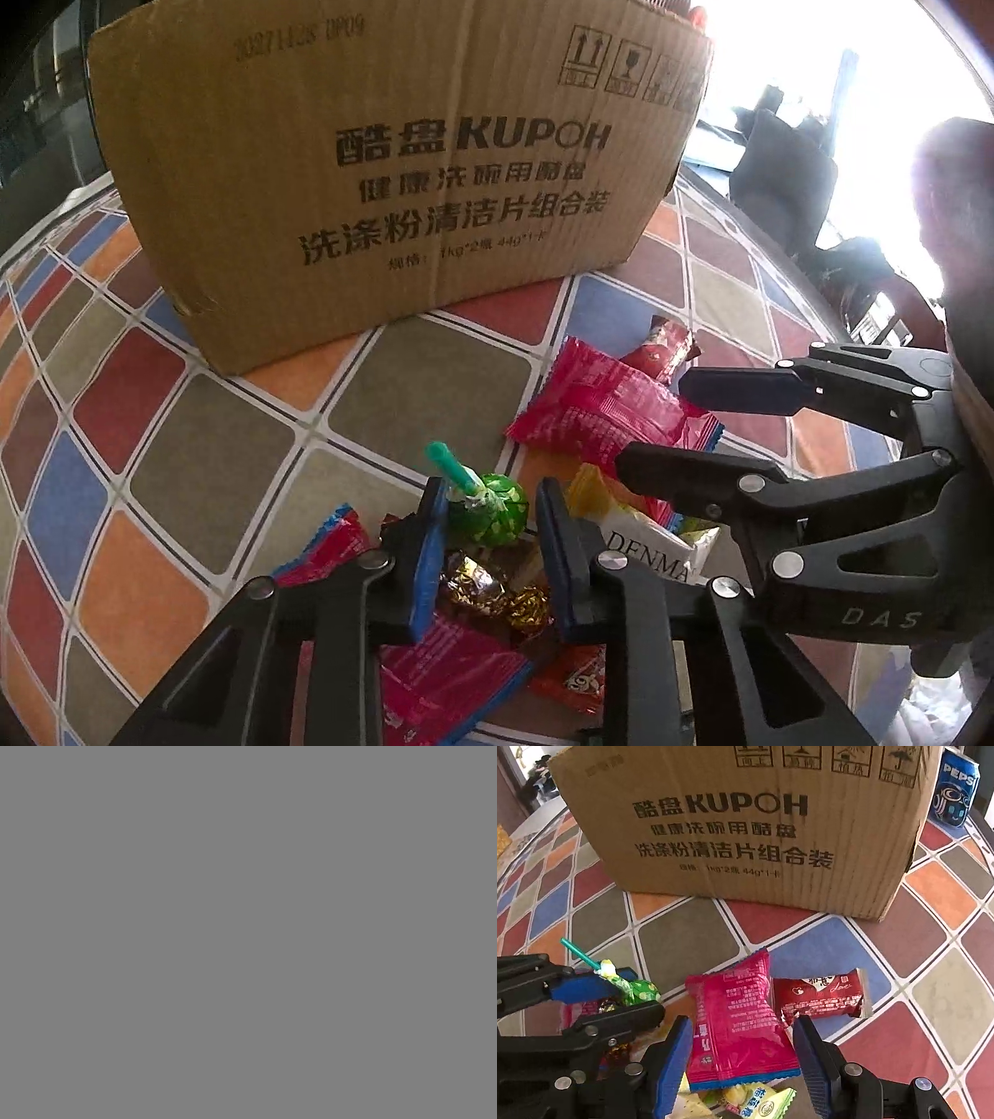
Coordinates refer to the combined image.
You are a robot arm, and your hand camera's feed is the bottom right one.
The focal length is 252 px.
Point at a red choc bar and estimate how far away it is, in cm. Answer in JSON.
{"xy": [821, 997], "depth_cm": 12.8}
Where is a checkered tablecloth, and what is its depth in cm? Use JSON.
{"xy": [943, 991], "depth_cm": 13.2}
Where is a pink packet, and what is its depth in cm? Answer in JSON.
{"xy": [739, 1028], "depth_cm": 11.5}
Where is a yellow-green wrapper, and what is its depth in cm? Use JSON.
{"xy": [763, 1109], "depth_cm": 10.9}
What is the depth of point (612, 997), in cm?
14.6
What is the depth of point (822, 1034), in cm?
13.5
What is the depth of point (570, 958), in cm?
19.4
